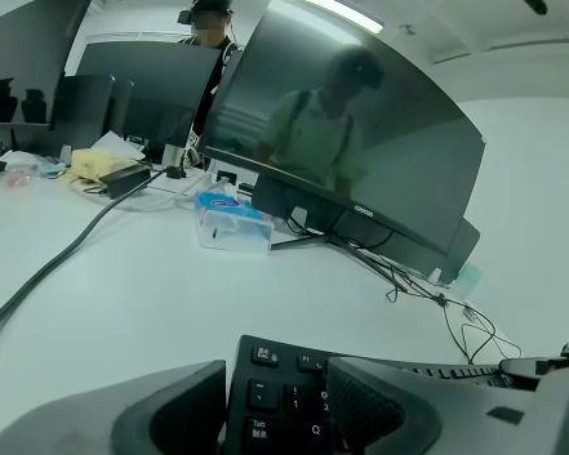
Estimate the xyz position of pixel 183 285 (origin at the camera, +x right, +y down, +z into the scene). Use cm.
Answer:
(-9.2, 5.1, 15.9)

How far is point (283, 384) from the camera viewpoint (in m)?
0.082

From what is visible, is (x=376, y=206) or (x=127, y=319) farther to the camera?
(x=376, y=206)

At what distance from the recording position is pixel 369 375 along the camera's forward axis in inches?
2.27

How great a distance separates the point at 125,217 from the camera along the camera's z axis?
0.755 ft

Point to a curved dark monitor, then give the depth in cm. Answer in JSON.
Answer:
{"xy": [350, 155], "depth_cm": 33.7}

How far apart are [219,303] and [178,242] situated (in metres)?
0.112

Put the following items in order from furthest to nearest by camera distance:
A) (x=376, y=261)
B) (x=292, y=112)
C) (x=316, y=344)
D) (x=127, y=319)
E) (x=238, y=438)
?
1. (x=376, y=261)
2. (x=292, y=112)
3. (x=316, y=344)
4. (x=127, y=319)
5. (x=238, y=438)

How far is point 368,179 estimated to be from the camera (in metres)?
0.352

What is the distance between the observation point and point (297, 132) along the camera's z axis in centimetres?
31.4

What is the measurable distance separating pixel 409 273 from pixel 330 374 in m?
0.611

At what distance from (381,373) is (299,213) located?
0.427 meters

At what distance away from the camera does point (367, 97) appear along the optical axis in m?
0.320

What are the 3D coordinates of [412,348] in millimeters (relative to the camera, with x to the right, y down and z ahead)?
(166, 146, 192)

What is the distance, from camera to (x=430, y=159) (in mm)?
367

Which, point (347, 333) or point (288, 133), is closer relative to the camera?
point (347, 333)

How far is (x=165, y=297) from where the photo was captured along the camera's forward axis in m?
0.138

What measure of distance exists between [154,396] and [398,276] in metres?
0.555
